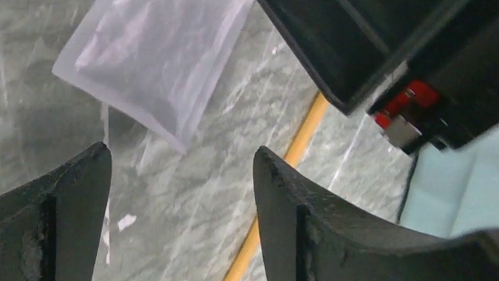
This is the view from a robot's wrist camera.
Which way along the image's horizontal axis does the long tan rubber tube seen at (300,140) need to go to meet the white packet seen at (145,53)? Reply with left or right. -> left
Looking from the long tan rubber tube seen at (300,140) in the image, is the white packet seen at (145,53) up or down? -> up
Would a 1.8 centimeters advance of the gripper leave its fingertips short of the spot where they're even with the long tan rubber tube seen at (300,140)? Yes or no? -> yes
